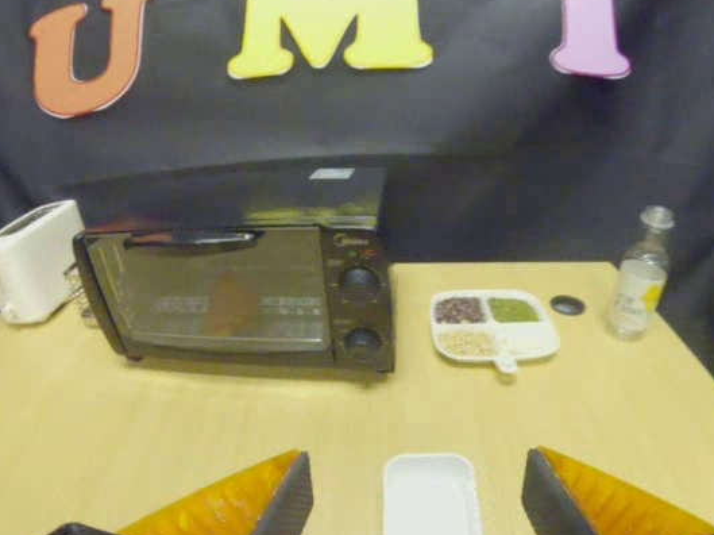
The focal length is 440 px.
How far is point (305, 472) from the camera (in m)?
0.136
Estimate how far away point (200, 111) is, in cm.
64.7
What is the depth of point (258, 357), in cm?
44.5
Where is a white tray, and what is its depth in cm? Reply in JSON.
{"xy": [525, 341], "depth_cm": 51.8}
